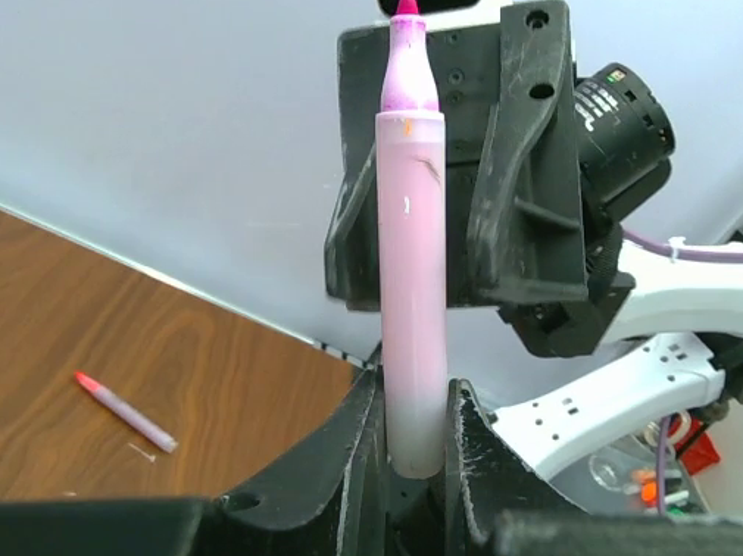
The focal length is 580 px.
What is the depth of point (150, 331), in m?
0.57
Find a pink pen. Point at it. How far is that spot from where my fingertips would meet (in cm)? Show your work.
Where the fingertips would meet: at (419, 389), depth ≈ 14.8 cm
Pink pen: at (124, 411), depth ≈ 47.2 cm
Ahead = object depth - fingertip depth = 47.2 - 14.8 = 32.4 cm
Right of the fingertips ≈ -26.3 cm
Down from the fingertips ≈ 7.3 cm
Straight-line distance = sqrt(ahead^2 + right^2 + down^2) = sqrt(32.4^2 + (-26.3)^2 + 7.3^2) = 42.4 cm
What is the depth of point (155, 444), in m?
0.47
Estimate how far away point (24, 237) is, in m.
0.57
